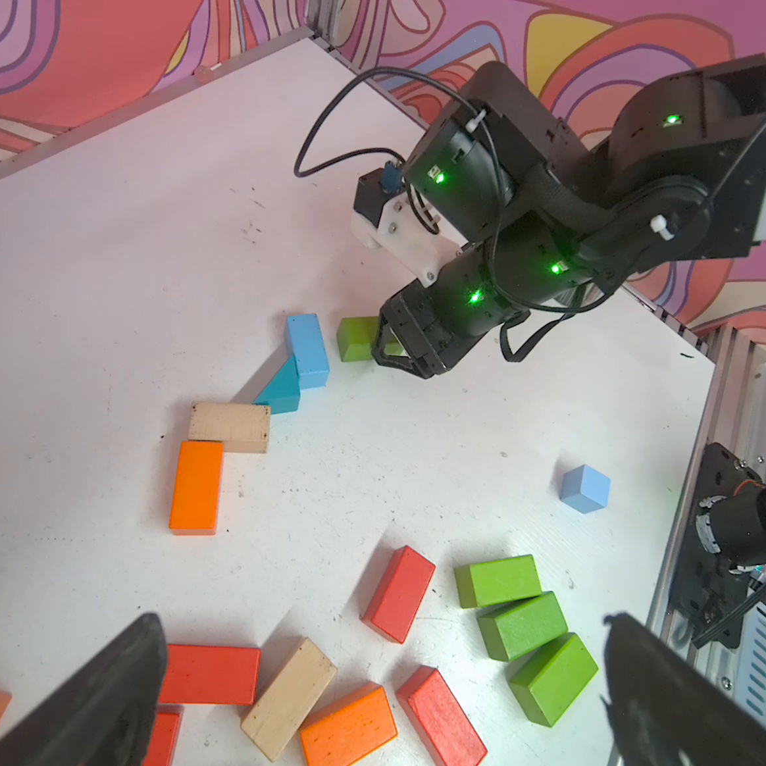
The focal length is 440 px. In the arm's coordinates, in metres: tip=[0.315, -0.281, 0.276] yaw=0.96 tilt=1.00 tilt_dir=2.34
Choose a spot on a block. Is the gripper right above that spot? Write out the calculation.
Block: pixel (357, 339)
Where the gripper would land: (276, 644)
Gap right in the picture ≈ 0.047 m
Gap up in the picture ≈ 0.231 m
Picture right, in the arm's axes = (cos(yaw), sin(yaw)) = (cos(0.96), sin(0.96)) = (0.574, 0.819)
Picture up, in the arm's axes = (-sin(yaw), cos(yaw)) = (-0.819, 0.574)
Move = gap right · picture right + gap up · picture up = 0.047 · (0.574, 0.819) + 0.231 · (-0.819, 0.574) = (-0.162, 0.171) m
Target = tip + move = (0.315, -0.281) + (-0.162, 0.171) = (0.153, -0.110) m
Length of the move = √((-0.162)² + 0.171²) = 0.236 m
Lined up (within 0.02 m)? 0.236 ≥ 0.02, so no
